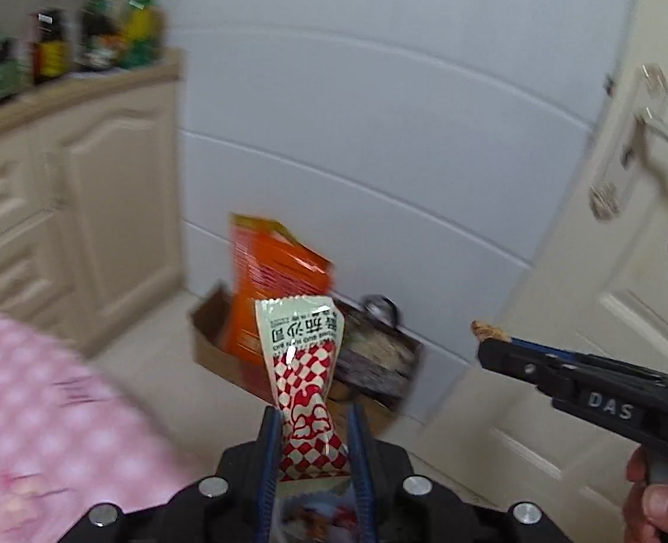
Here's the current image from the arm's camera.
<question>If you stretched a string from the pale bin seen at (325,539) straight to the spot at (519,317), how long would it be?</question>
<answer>Roughly 24.3 in in a straight line.</answer>
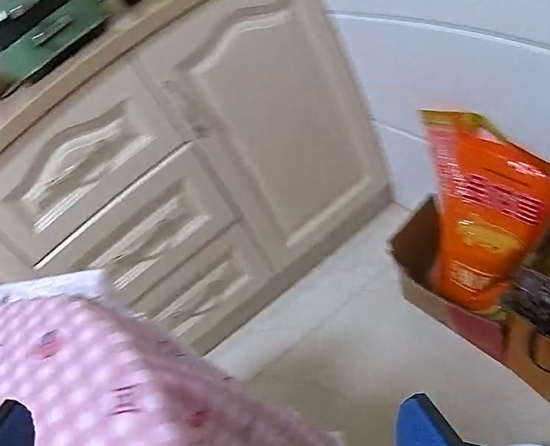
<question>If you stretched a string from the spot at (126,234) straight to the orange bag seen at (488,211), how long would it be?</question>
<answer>Roughly 28.2 in in a straight line.</answer>
